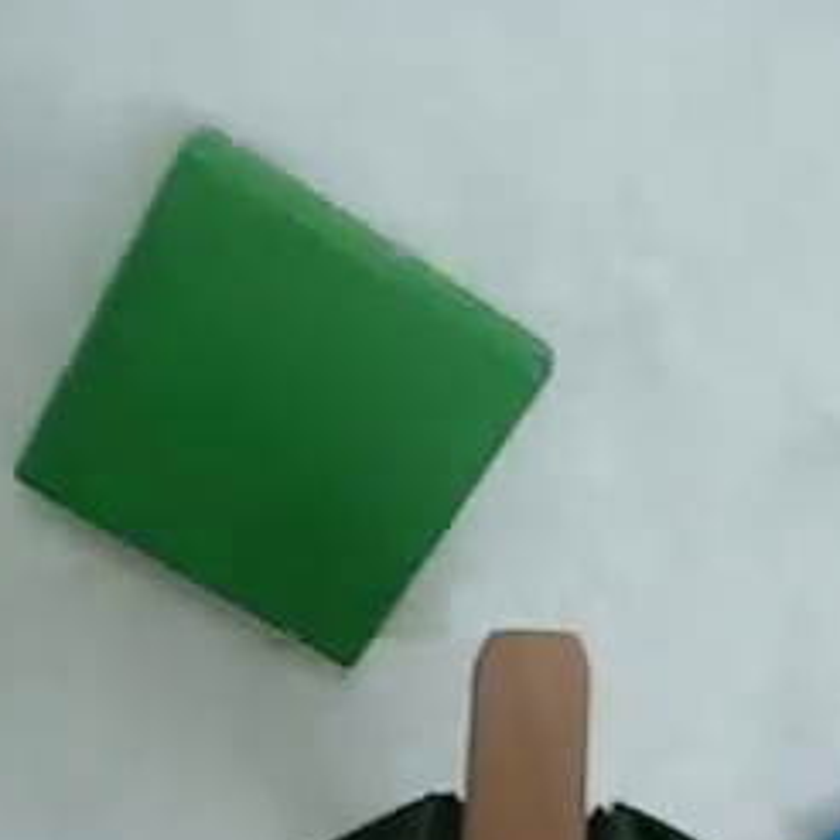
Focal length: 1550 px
Q1. If this photo were rotated 180 degrees, which side would the green square be on, right or left?
A1. right

Q2. Suppose two copies of the green square slid sideways at the same speed in opposite directions. Which way, right or left, is the one that exits the photo first going?
A2. left

